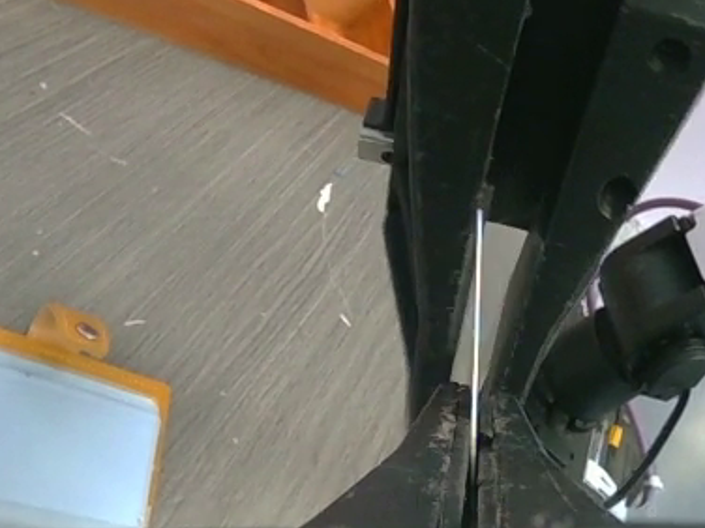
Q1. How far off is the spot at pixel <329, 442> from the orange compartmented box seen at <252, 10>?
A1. Around 0.260 m, point to point.

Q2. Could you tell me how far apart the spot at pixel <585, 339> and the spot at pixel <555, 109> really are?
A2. Roughly 0.350 m in a straight line.

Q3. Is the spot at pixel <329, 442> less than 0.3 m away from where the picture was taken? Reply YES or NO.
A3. NO.

